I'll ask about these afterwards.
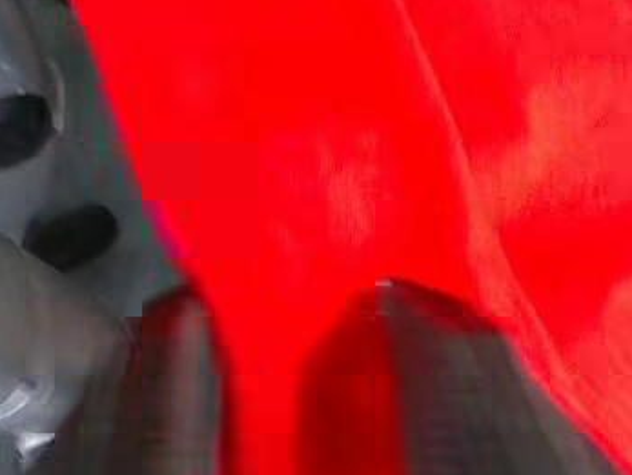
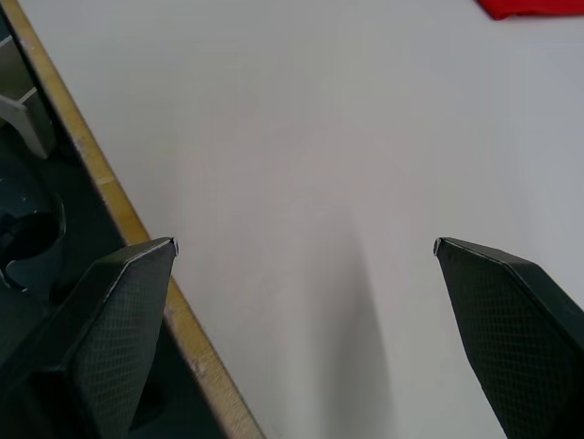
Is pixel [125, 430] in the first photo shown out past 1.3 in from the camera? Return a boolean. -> true
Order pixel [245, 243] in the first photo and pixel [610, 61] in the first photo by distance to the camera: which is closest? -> It's pixel [245, 243] in the first photo.
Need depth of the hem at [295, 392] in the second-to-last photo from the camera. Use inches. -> Looks like 3.8 in.
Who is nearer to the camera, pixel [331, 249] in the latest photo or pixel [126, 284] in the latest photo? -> Pixel [126, 284] in the latest photo is the nearer one.
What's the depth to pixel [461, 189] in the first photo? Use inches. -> 4.3 in.
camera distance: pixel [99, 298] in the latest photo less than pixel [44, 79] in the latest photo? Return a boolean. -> true
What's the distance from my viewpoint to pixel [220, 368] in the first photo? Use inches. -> I'd estimate 3.7 in.
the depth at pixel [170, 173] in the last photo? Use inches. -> Roughly 5.5 in from the viewpoint.
